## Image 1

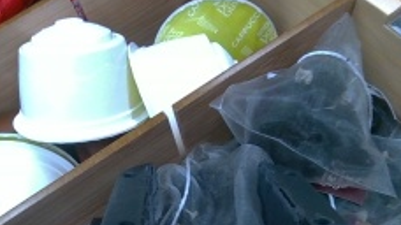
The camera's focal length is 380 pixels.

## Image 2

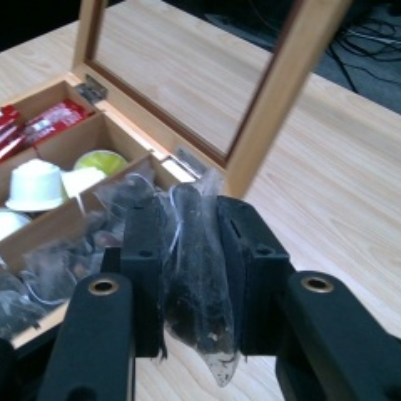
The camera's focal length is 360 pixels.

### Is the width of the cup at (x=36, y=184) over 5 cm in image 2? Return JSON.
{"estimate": false}

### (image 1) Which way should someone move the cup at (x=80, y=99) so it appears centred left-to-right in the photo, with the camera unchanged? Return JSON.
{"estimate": "right"}

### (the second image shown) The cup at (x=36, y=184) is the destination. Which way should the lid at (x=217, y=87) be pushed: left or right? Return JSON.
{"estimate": "left"}

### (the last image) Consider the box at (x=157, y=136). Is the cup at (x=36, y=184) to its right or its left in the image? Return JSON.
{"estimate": "left"}

